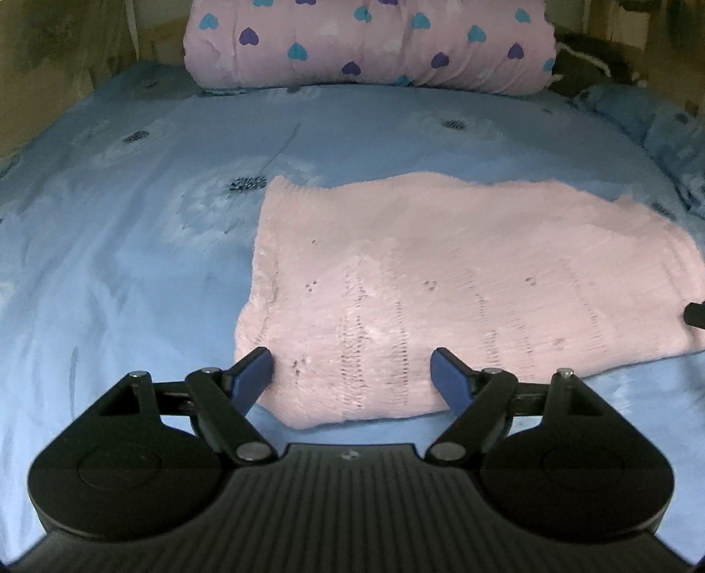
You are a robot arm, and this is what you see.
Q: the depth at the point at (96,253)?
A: 10.5 inches
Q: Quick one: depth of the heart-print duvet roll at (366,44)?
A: 21.5 inches
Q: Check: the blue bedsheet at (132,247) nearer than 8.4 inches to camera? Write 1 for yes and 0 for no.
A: 0
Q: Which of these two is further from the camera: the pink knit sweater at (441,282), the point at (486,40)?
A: The point at (486,40)
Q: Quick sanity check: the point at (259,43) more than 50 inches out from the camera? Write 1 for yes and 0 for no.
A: 0
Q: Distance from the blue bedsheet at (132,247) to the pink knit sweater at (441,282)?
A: 11.0 inches
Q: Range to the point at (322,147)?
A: 16.0 inches
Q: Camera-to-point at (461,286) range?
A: 7.8 inches
